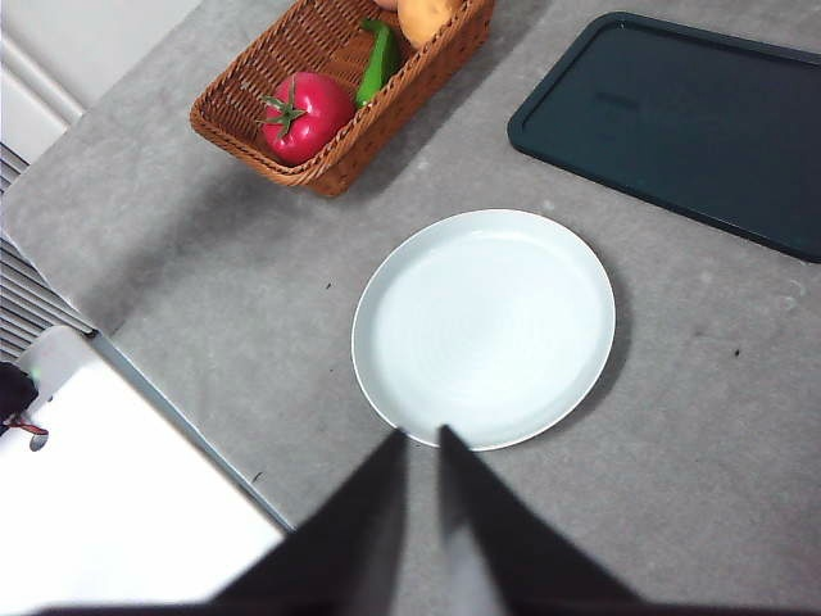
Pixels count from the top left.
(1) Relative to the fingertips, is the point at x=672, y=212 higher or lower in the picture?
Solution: higher
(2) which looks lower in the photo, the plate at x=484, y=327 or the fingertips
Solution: the fingertips
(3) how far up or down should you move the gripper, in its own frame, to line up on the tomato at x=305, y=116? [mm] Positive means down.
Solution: -45
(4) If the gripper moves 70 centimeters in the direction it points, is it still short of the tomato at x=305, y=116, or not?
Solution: no
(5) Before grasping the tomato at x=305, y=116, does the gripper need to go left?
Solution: yes
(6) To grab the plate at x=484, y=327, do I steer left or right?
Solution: right
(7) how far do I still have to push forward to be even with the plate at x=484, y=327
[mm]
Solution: 271
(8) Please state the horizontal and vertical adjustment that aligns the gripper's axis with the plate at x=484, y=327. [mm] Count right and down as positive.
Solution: [45, 90]
